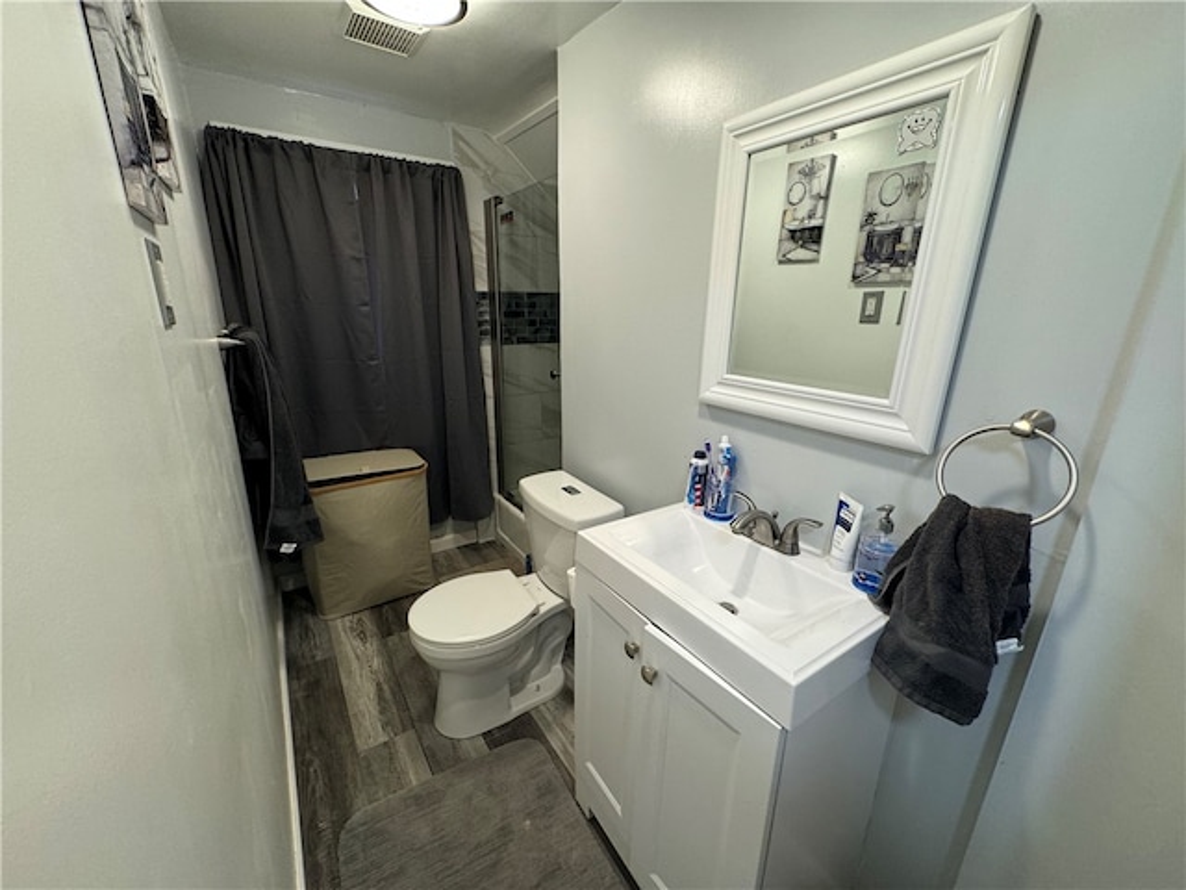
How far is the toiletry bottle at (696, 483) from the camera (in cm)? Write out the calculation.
Edges: (701, 449), (694, 508)
True size ≈ 16.9 cm
Apparent size = sqrt((701 - 694)^2 + (508 - 449)^2) = 59 px
Focal length ≈ 480 px
Distance from the camera = focal length * true size / apparent size = 480 * 16.9 / 59 = 137.5 cm
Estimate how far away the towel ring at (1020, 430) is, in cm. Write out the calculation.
Edges: (934, 468), (1079, 468)
True size ≈ 23.0 cm
Apparent size = 1079 - 934 = 145 px
Distance from the camera = focal length * true size / apparent size = 480 * 23.0 / 145 = 76.1 cm
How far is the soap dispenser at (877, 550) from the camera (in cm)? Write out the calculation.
Edges: (893, 505), (858, 589)
True size ≈ 18.8 cm
Apparent size = sqrt((893 - 858)^2 + (589 - 505)^2) = 91 px
Distance from the camera = focal length * true size / apparent size = 480 * 18.8 / 91 = 99.2 cm
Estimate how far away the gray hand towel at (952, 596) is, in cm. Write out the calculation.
Edges: (995, 507), (931, 713)
True size ≈ 34.6 cm
Apparent size = sqrt((995 - 931)^2 + (713 - 507)^2) = 216 px
Distance from the camera = focal length * true size / apparent size = 480 * 34.6 / 216 = 76.9 cm
